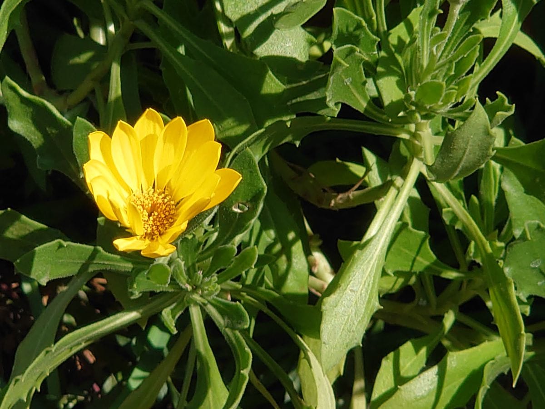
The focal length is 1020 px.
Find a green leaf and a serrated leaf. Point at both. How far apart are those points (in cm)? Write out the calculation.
Green leaf: at (351, 300), depth: about 36.7 cm
Serrated leaf: at (69, 261), depth: about 35.8 cm
Offset in the image plane: about 10.0 cm
Depth offset = 36.7 - 35.8 = 0.9 cm
Straight-line distance = sqrt(offset in the image plane^2 + depth offset^2) = sqrt(10.0^2 + 0.9^2) = 10.0 cm
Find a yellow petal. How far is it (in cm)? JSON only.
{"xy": [169, 150], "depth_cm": 35.9}
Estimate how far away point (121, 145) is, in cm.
35.5
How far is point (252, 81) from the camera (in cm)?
38.1
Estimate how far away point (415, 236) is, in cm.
40.3
